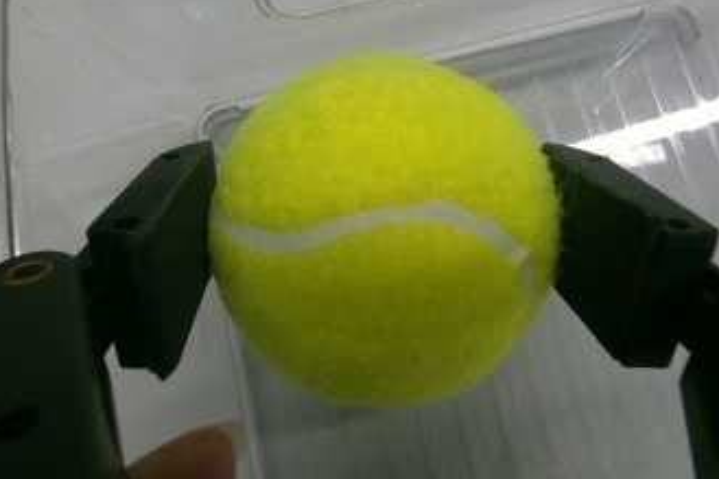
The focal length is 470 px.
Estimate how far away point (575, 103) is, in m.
0.13
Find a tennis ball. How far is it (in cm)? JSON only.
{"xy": [385, 211], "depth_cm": 7.7}
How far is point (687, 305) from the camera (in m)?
0.08
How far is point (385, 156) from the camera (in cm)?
7.8
